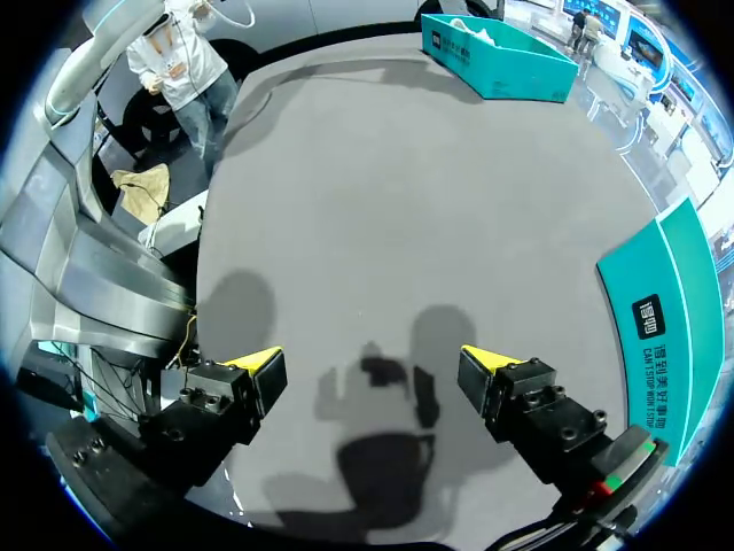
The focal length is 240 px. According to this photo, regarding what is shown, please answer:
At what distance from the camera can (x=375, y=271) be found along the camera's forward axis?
0.295m

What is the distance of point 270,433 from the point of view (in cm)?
23.2

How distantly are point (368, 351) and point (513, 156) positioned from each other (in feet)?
1.255

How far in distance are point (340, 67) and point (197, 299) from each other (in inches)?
27.38

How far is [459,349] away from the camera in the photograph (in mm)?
248

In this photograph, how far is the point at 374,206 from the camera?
12.95 inches

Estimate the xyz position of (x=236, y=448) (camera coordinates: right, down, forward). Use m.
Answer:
(-0.186, 0.253, 0.223)

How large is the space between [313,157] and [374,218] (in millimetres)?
172

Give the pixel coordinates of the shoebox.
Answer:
[677,321]

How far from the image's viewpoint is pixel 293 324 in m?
0.283

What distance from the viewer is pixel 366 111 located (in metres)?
0.417

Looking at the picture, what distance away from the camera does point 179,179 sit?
1677 millimetres

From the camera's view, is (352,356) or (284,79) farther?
(284,79)

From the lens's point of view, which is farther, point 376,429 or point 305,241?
point 305,241

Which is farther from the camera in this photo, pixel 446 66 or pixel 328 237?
pixel 446 66

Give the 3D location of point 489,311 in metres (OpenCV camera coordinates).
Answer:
(0.137, 0.055, 0.258)

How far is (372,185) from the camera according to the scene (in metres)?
0.343

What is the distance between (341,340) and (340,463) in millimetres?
156
